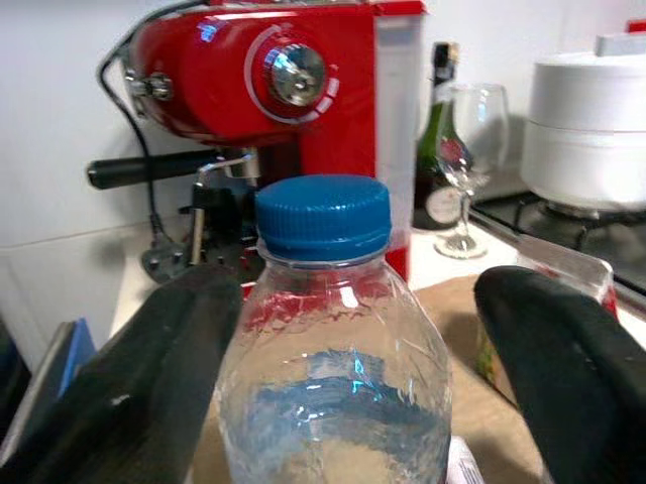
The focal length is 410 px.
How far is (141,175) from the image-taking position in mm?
392

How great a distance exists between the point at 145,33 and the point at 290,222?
0.989 feet

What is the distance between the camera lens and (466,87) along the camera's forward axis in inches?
17.60

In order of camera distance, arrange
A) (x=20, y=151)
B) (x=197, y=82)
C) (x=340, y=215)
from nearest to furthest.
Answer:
(x=340, y=215) → (x=197, y=82) → (x=20, y=151)

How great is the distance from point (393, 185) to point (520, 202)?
28.5 centimetres

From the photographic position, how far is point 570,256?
0.27 meters

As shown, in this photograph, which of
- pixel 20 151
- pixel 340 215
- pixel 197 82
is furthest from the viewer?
pixel 20 151

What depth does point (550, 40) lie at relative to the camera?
2.065 feet

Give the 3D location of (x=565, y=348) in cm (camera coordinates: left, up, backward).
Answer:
(-4.1, -1.8, -7.0)

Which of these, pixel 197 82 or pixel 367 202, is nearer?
pixel 367 202

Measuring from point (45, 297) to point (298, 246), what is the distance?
53.8cm

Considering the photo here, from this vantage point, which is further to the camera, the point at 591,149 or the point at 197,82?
the point at 591,149

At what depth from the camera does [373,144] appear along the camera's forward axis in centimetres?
35.6

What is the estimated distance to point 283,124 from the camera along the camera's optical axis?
0.32 meters

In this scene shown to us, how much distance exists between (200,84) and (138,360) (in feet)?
0.88

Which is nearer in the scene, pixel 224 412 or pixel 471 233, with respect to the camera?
pixel 224 412

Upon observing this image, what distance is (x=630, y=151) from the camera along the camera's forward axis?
0.44 metres

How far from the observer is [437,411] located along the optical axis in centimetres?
10.8

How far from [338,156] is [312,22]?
0.10 meters

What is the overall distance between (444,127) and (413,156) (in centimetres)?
14.4

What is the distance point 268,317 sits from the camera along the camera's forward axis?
104 millimetres

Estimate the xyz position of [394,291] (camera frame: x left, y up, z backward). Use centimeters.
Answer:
(-1.7, -1.2, -10.3)

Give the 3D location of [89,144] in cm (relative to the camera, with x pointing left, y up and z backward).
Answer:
(26.4, 11.2, -45.7)
